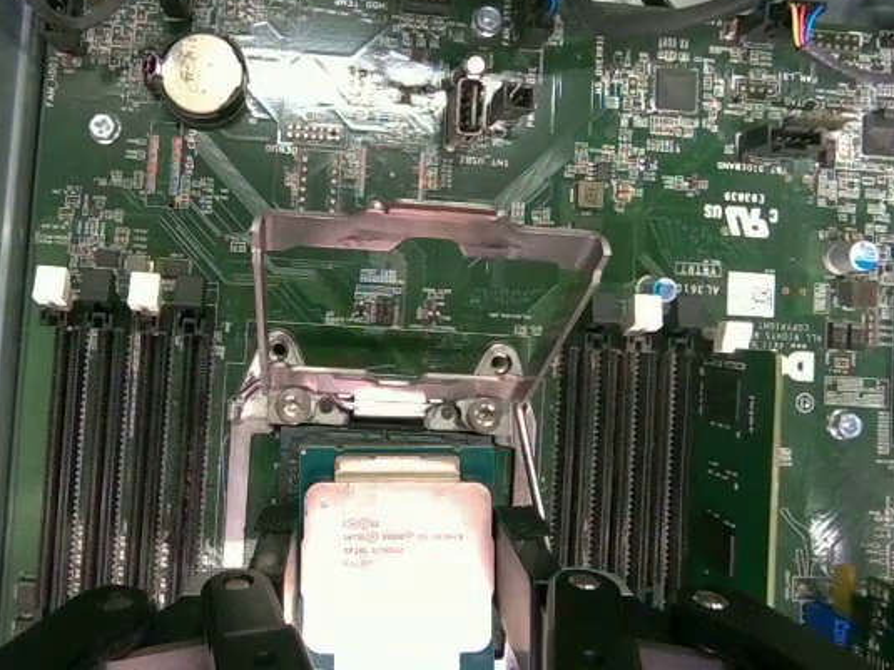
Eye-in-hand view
the cpu at (395,562) or the raised metal load plate at (428,286) in front:
cpu
range to the coin battery at (203,77) (m):
0.16
